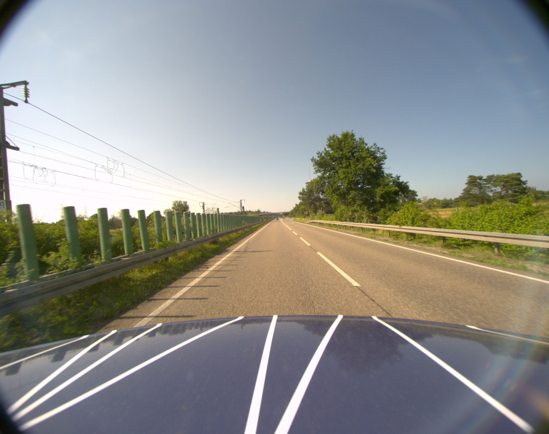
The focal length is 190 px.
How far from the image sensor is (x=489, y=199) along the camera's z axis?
69318 millimetres

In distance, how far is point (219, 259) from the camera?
799 cm

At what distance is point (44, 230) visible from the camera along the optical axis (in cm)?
609

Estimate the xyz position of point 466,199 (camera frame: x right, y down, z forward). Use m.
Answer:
(73.69, -7.55, 74.35)

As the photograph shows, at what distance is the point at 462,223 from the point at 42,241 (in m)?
15.5

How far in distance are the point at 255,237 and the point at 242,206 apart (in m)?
54.1

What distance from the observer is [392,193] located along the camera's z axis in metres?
21.0

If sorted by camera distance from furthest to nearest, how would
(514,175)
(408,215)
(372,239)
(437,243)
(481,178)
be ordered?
1. (481,178)
2. (514,175)
3. (408,215)
4. (372,239)
5. (437,243)

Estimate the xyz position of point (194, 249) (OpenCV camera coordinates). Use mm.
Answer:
(-3462, 1308, 8283)

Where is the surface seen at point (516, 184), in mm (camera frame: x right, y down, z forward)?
(80549, -11523, 64385)

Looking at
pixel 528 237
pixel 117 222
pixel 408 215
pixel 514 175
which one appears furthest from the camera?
pixel 514 175

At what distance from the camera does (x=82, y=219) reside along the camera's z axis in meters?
7.23

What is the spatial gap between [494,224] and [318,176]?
1762 cm

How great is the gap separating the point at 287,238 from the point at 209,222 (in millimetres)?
6060

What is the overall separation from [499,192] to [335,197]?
78.5 metres

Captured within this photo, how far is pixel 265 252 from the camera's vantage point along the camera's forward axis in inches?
360

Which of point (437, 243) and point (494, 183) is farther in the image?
point (494, 183)

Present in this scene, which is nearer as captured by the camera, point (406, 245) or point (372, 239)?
point (406, 245)

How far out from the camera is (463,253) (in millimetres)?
7355

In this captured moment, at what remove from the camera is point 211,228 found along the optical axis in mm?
11614

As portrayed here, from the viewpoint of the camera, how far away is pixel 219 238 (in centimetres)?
1180

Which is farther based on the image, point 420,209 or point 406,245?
point 420,209

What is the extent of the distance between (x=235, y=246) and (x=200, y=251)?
2.61 meters
